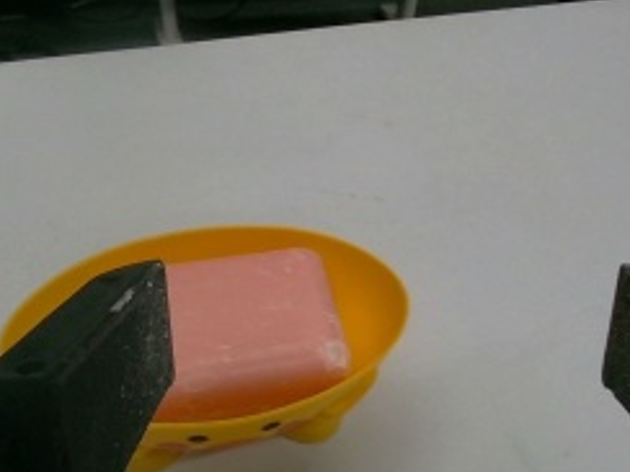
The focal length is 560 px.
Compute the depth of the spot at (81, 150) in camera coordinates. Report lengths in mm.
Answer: 315 mm
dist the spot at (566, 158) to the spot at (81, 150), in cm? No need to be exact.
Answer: 29 cm
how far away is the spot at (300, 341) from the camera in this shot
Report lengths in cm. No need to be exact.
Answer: 17 cm
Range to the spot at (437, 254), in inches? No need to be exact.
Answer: 11 in
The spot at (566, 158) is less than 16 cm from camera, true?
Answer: no
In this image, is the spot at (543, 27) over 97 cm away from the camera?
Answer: no
